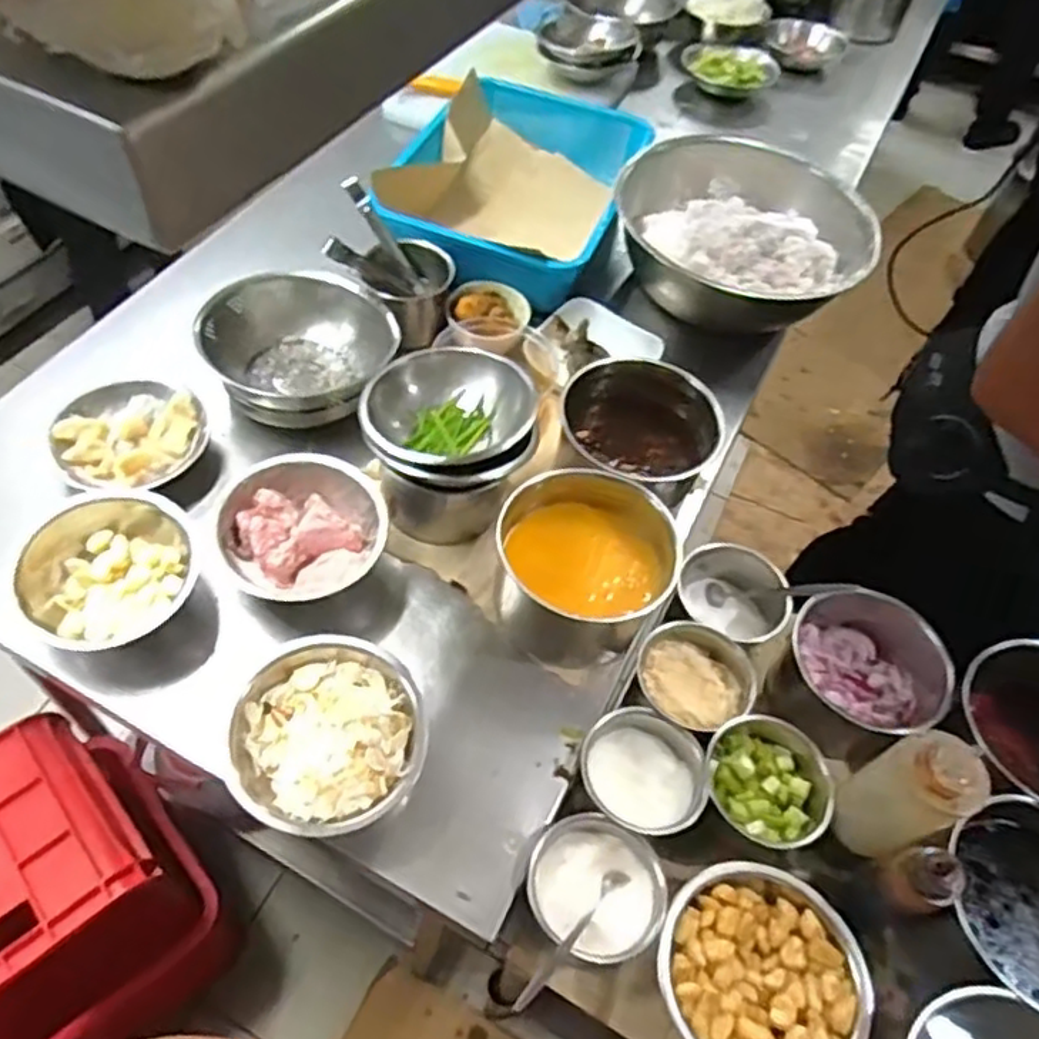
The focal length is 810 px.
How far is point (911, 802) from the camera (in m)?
0.644
